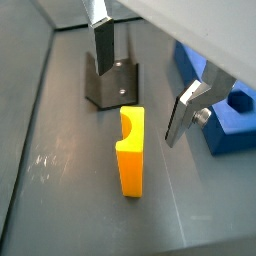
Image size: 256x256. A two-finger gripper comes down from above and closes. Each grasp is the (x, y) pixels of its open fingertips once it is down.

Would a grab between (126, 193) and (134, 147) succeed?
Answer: No

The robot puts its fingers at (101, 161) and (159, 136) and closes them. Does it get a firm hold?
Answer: Yes

